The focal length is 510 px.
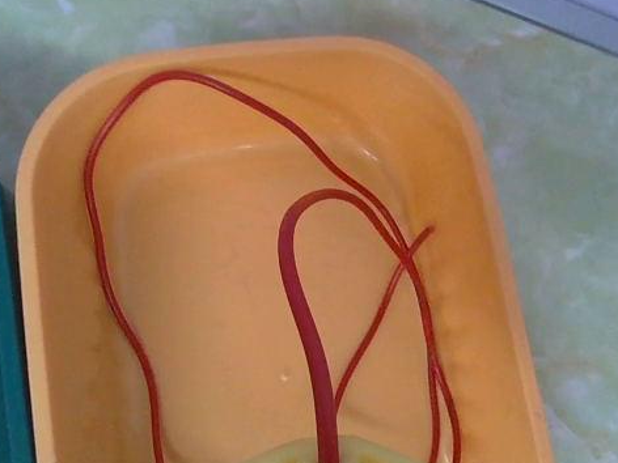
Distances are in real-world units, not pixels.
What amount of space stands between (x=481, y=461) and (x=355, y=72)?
0.542ft

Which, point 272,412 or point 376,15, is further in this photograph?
point 376,15

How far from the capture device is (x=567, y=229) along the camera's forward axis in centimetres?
25.7

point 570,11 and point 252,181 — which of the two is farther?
point 570,11

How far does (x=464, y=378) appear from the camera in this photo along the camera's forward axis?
0.21 m

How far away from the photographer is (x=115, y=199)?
227mm

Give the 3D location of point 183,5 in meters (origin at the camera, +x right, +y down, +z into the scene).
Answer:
(-0.063, -0.113, 0.264)

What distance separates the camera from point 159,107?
205 mm

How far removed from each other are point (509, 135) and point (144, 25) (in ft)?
0.63

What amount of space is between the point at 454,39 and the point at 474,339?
0.16 meters

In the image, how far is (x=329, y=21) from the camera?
0.27 m

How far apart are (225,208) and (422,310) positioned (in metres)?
0.10

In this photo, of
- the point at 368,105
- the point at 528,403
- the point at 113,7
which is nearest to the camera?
the point at 528,403

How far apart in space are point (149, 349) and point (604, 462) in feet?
0.72

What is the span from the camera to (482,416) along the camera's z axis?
0.20m

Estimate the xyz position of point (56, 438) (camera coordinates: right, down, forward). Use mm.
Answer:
(-79, 65, 155)

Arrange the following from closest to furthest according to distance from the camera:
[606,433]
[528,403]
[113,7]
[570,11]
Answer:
1. [528,403]
2. [606,433]
3. [113,7]
4. [570,11]

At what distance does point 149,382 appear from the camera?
0.22 m

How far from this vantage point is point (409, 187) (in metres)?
0.24

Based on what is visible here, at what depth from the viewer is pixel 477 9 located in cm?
28.1

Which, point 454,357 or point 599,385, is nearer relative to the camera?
point 454,357

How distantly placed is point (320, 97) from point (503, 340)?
0.12m

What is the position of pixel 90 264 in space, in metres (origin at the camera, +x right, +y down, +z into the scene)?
(-0.088, 0.014, 0.206)
